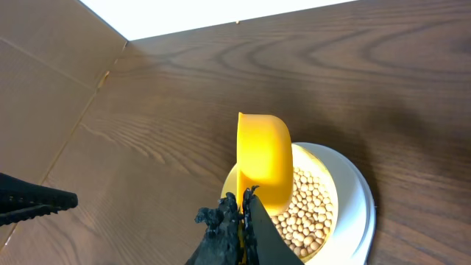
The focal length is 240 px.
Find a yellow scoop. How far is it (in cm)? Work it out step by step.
Location: (263, 140)
Endpoints: (236, 163), (292, 164)
Apparent span = sqrt((292 - 236)^2 + (164 - 163)^2) = 56 px
True span: about 2.9 cm
Distance from the camera = focal length * true span / apparent span = 240 * 2.9 / 56 = 12.4 cm
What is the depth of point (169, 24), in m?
0.659
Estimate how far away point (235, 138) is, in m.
0.402
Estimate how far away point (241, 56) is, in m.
0.475
